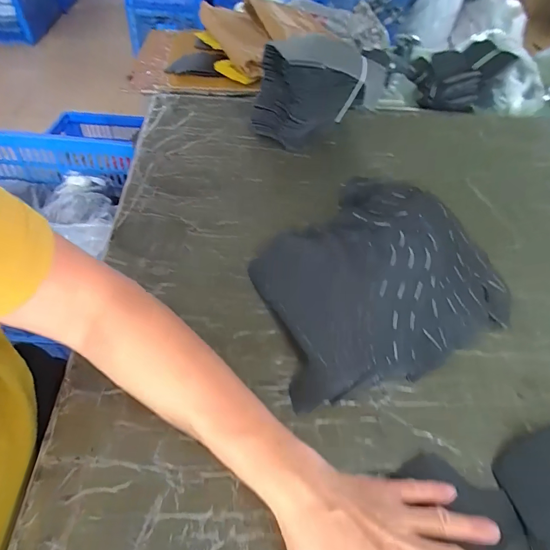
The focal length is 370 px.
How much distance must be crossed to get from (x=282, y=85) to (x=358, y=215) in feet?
0.818

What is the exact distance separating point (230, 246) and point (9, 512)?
329 millimetres

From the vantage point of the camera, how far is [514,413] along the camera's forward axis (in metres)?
0.364

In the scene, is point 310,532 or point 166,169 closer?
point 310,532

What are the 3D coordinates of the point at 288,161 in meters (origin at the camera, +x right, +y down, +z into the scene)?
(0.021, -0.178, 0.575)

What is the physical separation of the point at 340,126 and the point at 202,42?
0.427m

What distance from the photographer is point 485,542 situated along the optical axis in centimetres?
27.5

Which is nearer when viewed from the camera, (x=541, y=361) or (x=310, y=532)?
(x=310, y=532)

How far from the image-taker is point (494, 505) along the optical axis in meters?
0.310

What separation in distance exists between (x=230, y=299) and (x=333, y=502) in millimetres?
225

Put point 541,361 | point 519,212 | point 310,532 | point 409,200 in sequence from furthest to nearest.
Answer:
point 519,212
point 409,200
point 541,361
point 310,532

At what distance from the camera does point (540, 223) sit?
1.758ft

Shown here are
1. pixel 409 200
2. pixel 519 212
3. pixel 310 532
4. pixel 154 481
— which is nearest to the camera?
pixel 310 532

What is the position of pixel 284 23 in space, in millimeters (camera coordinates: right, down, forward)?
(23, -624, 914)

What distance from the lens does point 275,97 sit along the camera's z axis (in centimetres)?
56.5

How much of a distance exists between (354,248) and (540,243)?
0.302 m

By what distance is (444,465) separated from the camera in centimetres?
32.5

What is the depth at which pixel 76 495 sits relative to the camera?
284 millimetres

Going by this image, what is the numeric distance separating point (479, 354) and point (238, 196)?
0.359 meters

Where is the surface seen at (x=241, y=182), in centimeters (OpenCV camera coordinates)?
(-5.0, -13.6, 54.2)

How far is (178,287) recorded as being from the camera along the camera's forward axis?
414 mm

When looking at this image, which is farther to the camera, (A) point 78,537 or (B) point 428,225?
(B) point 428,225

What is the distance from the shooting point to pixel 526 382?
386 mm
